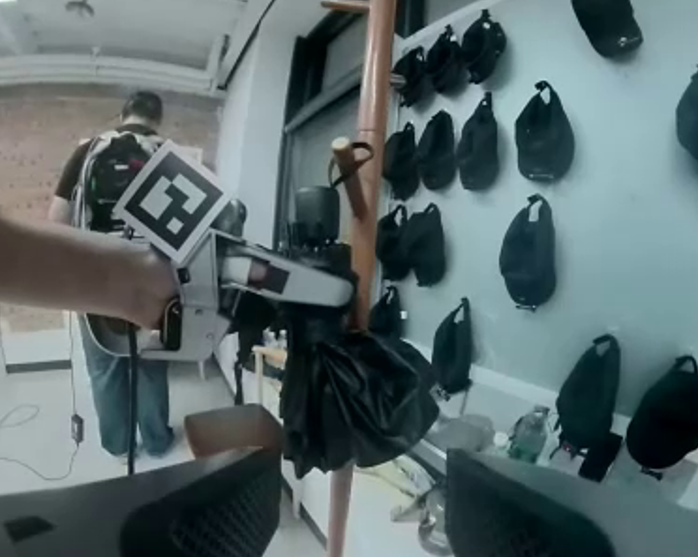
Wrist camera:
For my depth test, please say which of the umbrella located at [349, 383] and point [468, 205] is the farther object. point [468, 205]
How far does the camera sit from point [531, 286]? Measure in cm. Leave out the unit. 60.5
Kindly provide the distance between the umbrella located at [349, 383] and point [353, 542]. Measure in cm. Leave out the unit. 90.1
